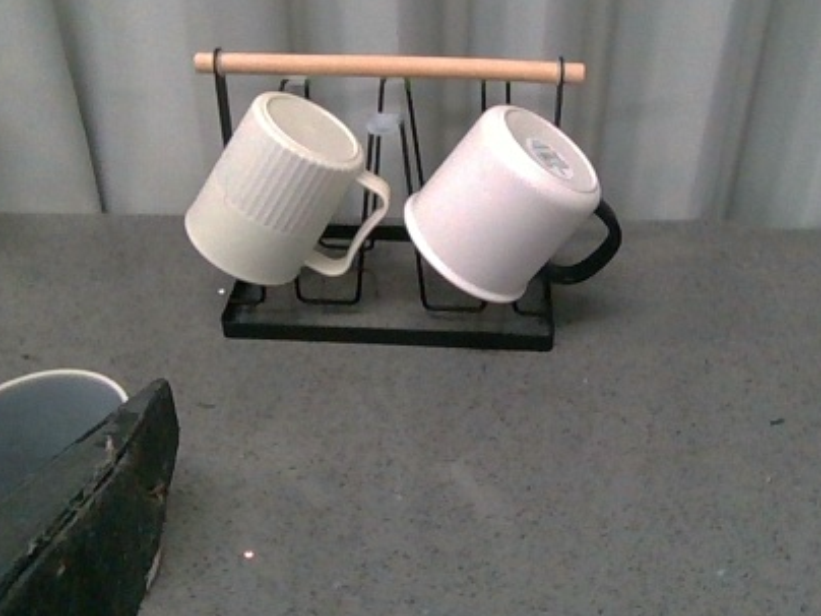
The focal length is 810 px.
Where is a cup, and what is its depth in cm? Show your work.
Position in the image: (285, 173)
Endpoints: (245, 279), (340, 123)
Size in pixels = √((340 − 245)² + (279 − 123)²) = 183 px
True size ≈ 11.3 cm
Depth = focal length × true size / size in pixels = 810 × 11.3 / 183 = 50.0 cm
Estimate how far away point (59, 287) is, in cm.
60.3
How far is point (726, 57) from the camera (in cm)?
62.8
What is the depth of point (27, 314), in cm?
57.6
